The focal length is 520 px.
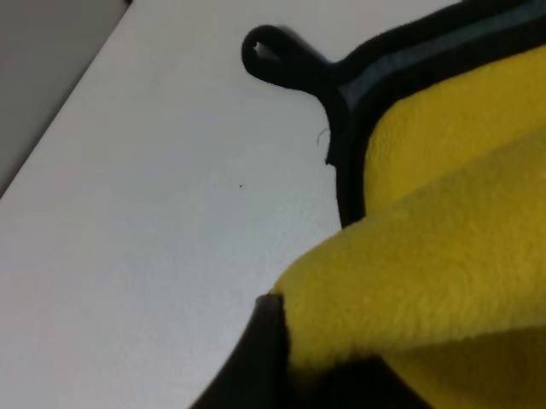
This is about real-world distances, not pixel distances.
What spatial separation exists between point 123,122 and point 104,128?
0.014 m

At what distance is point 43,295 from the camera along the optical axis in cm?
26.5

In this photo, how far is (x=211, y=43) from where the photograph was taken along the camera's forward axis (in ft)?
0.785

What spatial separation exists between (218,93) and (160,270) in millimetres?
83

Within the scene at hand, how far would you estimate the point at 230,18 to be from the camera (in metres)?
0.236

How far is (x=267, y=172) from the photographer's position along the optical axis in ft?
0.692

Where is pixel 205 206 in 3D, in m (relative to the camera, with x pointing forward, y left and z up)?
(0.222, 0.029, -0.002)

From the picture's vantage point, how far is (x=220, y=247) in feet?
0.704

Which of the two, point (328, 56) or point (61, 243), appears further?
point (61, 243)

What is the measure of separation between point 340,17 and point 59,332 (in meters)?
0.194

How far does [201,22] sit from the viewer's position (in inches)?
9.65

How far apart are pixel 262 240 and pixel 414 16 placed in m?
0.100

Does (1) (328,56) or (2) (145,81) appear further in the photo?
(2) (145,81)

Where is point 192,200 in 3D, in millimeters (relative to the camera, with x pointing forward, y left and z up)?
(226, 35, 1)

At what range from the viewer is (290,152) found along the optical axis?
0.207 meters

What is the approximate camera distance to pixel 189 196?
0.228 metres

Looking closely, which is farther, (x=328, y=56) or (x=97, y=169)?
(x=97, y=169)

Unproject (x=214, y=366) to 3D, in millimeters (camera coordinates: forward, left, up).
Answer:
(207, 23, -65)

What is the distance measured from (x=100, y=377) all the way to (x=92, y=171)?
10.0cm

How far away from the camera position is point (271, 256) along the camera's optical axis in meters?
0.202

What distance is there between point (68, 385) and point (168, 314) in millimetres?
67
